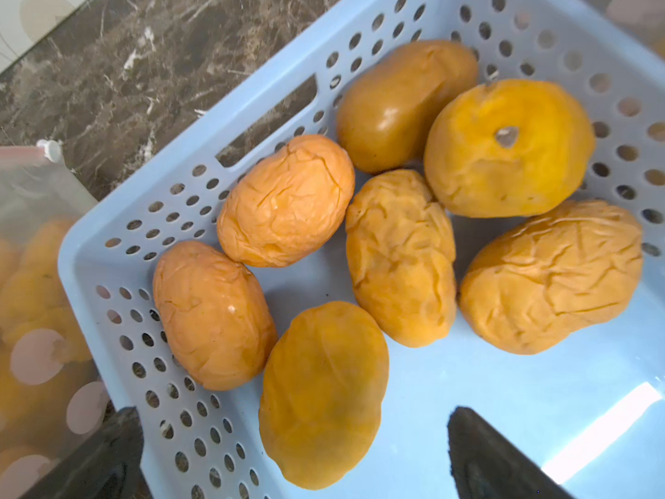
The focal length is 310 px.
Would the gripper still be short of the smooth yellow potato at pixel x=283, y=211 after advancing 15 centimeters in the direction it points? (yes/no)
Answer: no
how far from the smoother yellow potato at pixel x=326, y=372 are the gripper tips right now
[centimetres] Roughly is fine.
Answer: 5 centimeters away.
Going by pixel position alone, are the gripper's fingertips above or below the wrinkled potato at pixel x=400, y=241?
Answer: In the photo, the gripper's fingertips are below the wrinkled potato at pixel x=400, y=241.
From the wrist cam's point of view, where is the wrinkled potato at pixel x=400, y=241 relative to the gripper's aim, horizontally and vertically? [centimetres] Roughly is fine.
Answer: Roughly 5 centimeters to the right and 2 centimeters up.
